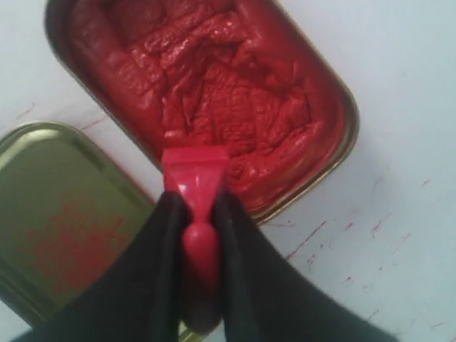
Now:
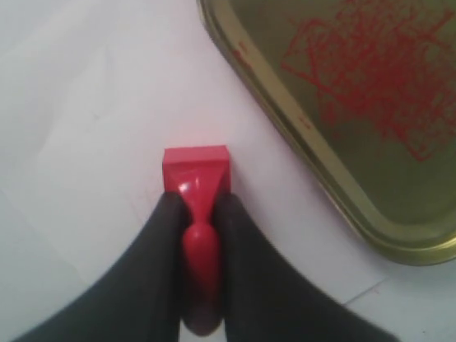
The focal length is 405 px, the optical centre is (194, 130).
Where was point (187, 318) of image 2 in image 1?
on the gripper
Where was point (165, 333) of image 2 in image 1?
on the gripper
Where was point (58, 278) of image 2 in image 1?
out of view
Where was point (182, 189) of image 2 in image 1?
moved
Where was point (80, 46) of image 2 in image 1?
out of view
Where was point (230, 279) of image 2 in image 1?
on the gripper
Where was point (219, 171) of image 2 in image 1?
moved
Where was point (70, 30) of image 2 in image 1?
out of view
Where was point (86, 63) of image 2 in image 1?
out of view
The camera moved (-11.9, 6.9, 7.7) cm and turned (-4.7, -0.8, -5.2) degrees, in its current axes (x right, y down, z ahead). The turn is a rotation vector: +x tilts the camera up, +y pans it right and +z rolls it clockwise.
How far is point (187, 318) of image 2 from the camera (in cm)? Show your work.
In image 1: it moves with the camera, so can't triangulate
Depth ≈ 10.4 cm
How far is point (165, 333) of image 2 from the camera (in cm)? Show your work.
In image 1: it moves with the camera, so can't triangulate
Depth ≈ 7.6 cm
